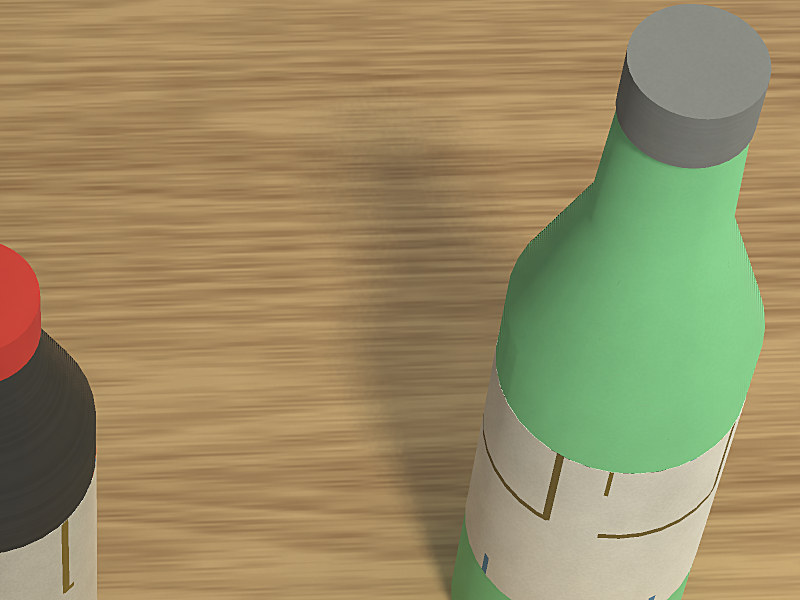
What depth would a depth sensor at the camera report for the bottle seen at (626, 339)?
Answer:
27.3 inches
Depth to the spot at (581, 385), please.
Answer:
27.7 inches
How far is the bottle seen at (626, 339) located from the spot at (535, 271)?
Answer:
1.2 inches
what is distance of the spot at (188, 533) to the camera
Answer:
33.0 inches
The spot at (188, 533) to the spot at (150, 318), how far?
Answer:
2.7 inches
